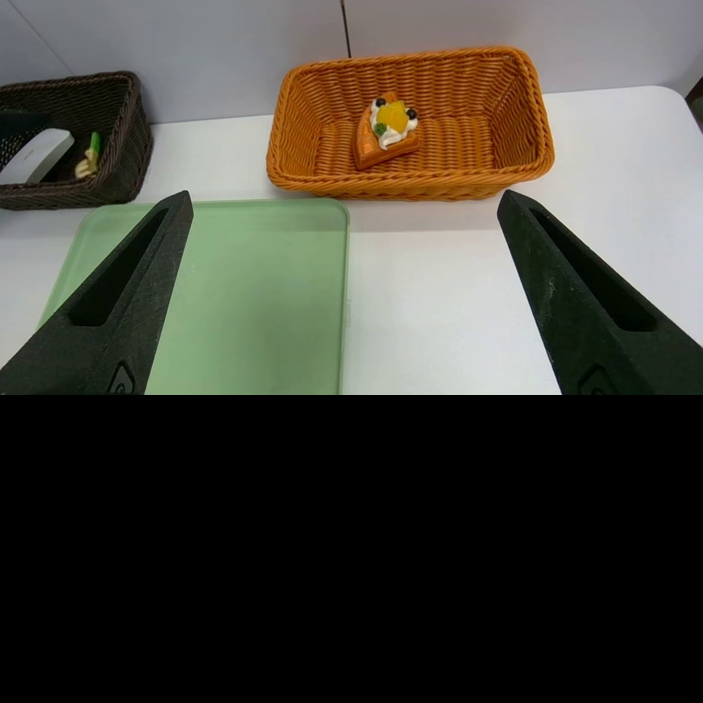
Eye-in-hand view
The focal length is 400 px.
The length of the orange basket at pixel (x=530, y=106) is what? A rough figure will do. 0.30 m.
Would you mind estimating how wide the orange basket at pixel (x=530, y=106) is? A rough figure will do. 0.18 m.
